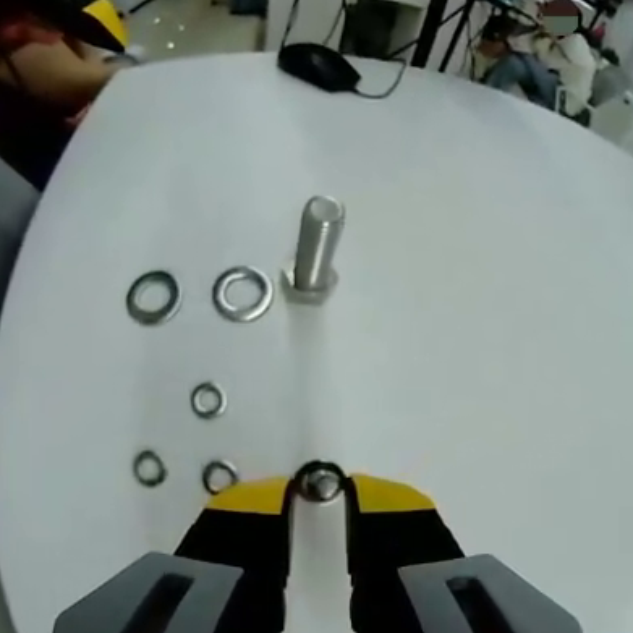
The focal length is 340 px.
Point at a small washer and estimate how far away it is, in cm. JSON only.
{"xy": [235, 313], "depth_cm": 19.4}
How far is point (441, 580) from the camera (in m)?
0.049
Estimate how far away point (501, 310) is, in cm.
21.6
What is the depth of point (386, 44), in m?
1.635
